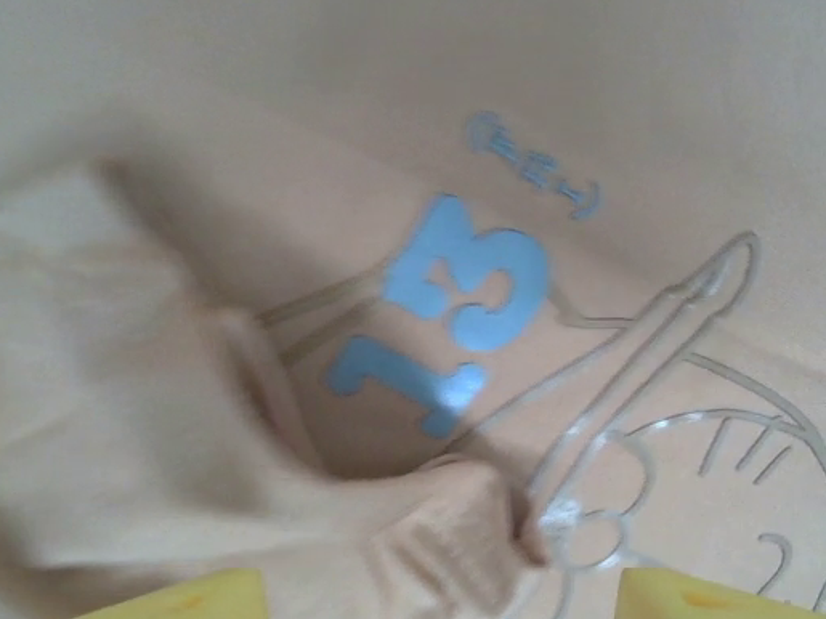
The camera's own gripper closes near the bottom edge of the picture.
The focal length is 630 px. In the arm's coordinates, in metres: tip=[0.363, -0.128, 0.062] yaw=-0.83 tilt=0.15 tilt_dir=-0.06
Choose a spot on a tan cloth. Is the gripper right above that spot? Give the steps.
Tan cloth: pixel (111, 465)
Spot straight below the gripper: (419, 474)
Gap right in the image ≈ -0.060 m
Gap up in the image ≈ 0.006 m
Image right, in the arm's axes = (cos(yaw), sin(yaw)) = (cos(-0.83), sin(-0.83)) = (0.675, -0.738)
Image up, in the arm's axes = (-sin(yaw), cos(yaw)) = (0.738, 0.675)
Move = gap right × image right + gap up × image up = -0.060 × (0.675, -0.738) + 0.006 × (0.738, 0.675) = (-0.036, 0.048) m
Target = tip + move = (0.363, -0.128) + (-0.036, 0.048) = (0.327, -0.080) m
Length of the move = √((-0.036)² + 0.048²) = 0.060 m
Lined up (within 0.02 m)? 0.060 ≥ 0.02, so no
